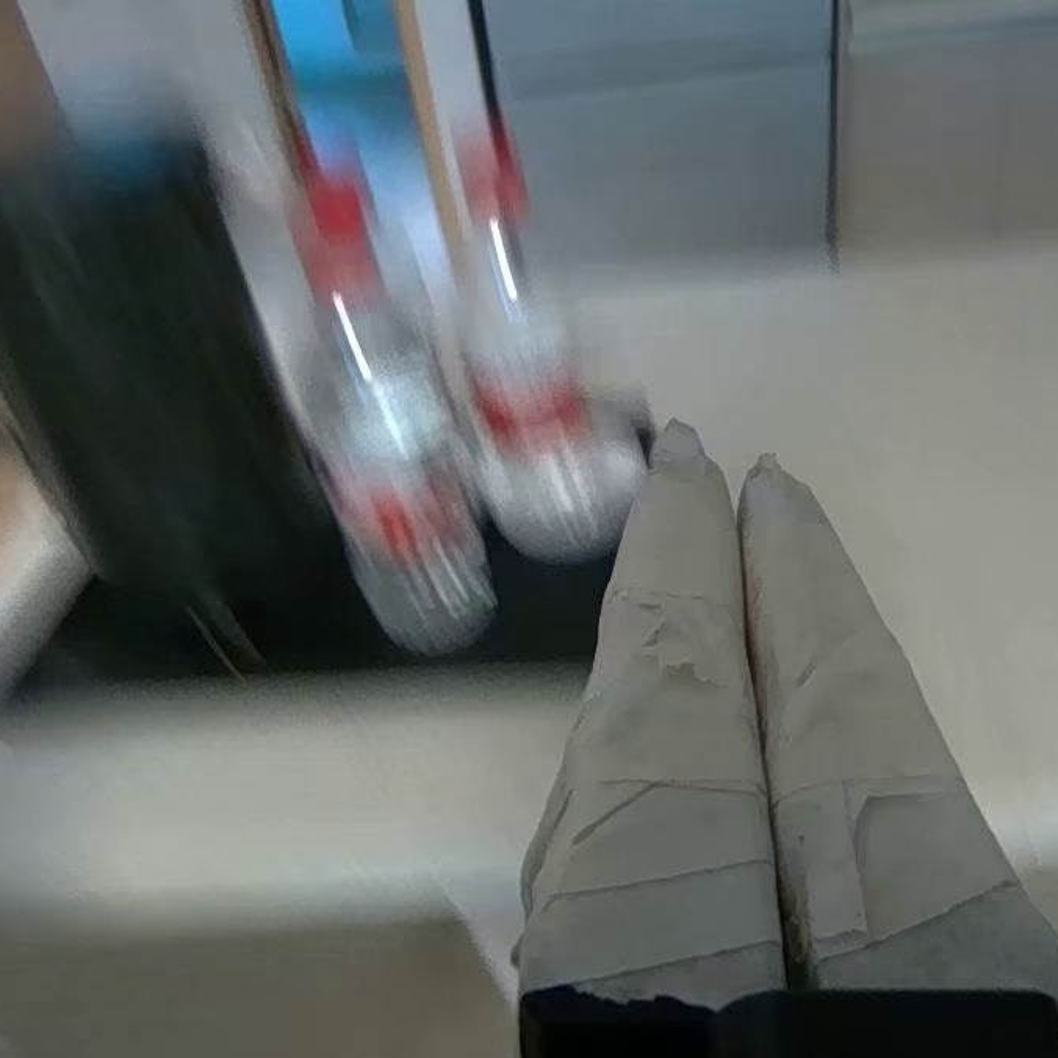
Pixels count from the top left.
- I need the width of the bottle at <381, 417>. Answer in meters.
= 0.071
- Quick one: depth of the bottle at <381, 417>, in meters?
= 0.491
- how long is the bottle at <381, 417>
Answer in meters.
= 0.221
